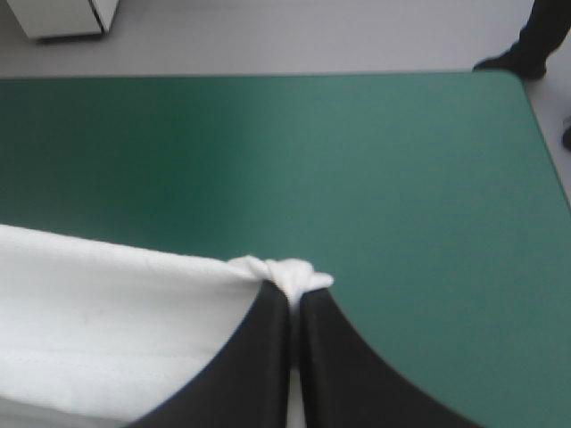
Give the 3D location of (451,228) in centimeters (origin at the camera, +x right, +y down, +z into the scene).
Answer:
(20.5, 4.4, 54.4)

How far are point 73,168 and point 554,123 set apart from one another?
4.977 ft

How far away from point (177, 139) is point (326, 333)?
1.996ft

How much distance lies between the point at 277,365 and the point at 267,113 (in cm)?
62.7

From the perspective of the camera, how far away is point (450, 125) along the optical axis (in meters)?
0.65

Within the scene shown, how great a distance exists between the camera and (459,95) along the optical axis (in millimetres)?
685

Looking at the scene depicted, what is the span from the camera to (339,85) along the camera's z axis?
717 mm

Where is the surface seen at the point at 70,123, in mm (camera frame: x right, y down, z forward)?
(-334, -109, 694)

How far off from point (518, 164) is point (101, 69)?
173.8cm

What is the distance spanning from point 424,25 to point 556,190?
1502 mm

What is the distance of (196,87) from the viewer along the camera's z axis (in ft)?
2.40

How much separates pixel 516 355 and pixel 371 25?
67.12 inches

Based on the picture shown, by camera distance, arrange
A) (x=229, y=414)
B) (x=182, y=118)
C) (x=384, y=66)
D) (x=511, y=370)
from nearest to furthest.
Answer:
(x=229, y=414), (x=511, y=370), (x=182, y=118), (x=384, y=66)

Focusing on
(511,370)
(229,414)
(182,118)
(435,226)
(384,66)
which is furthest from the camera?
(384,66)

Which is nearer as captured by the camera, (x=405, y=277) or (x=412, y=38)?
(x=405, y=277)

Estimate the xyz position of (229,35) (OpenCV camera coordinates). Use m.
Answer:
(-0.239, -0.690, 1.931)

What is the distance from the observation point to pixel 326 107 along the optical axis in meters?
0.69

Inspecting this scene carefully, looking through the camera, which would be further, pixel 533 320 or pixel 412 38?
pixel 412 38

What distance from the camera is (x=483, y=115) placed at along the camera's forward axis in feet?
2.16

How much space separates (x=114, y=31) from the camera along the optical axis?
201.6cm

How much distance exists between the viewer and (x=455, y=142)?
62.9 centimetres

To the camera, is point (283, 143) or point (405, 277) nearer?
point (405, 277)

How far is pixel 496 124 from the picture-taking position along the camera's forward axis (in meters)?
0.65
